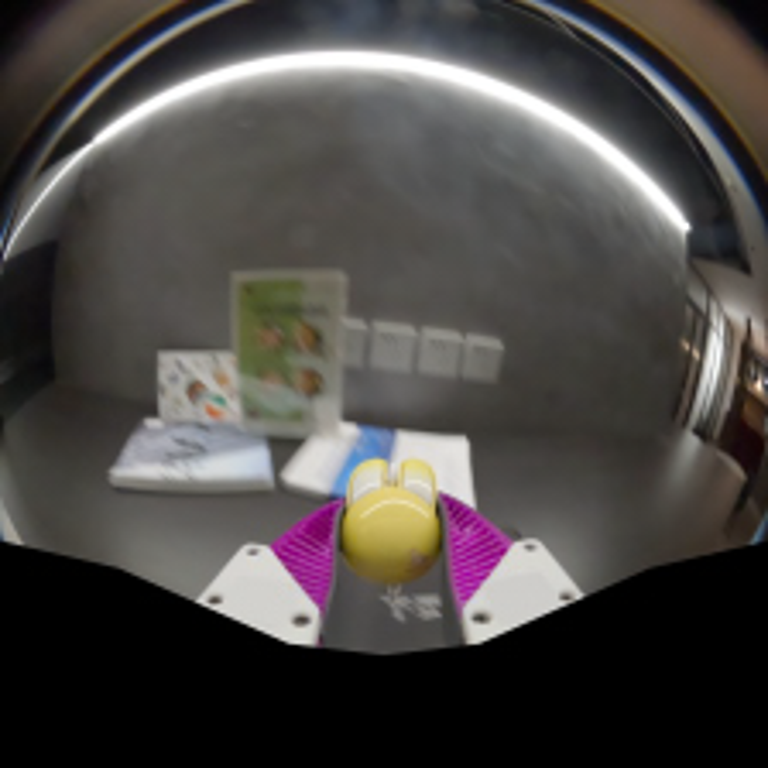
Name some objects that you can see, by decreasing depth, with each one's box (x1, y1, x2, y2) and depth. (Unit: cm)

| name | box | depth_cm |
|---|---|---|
| white wall socket | [463, 333, 504, 384] | 64.8 |
| white wall socket | [418, 326, 463, 377] | 63.2 |
| white wall socket | [370, 322, 418, 374] | 62.0 |
| white wall socket | [343, 319, 367, 370] | 60.1 |
| white illustrated card | [158, 350, 240, 422] | 55.7 |
| blue and white booklet | [281, 422, 477, 507] | 48.1 |
| blue and white booklet | [110, 418, 274, 494] | 45.2 |

